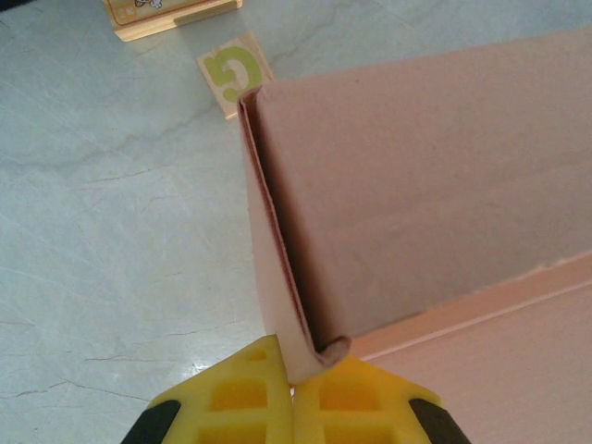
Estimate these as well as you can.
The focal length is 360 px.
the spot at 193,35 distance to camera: 6.9 in
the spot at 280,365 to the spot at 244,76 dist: 5.4 in
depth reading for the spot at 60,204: 7.2 in
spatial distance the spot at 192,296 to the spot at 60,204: 3.2 in
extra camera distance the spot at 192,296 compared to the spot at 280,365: 4.8 in
